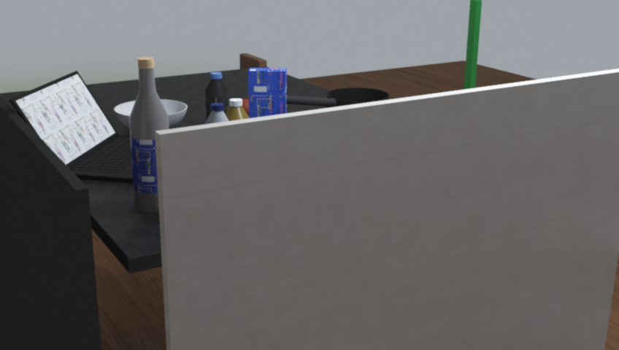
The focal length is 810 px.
- Order the laptop at <77, 129> and the bottle at <144, 138> by distance to the camera: which is closest?
= bottle
- Estimate, in the real 3D scene, the distance from the bottle at <144, 138> to the laptop at <77, 129>. I need it in m. Number only.
= 0.44
- From this vantage point, how far off is the surface at <51, 137>? I need it in m. Number only.
= 1.82
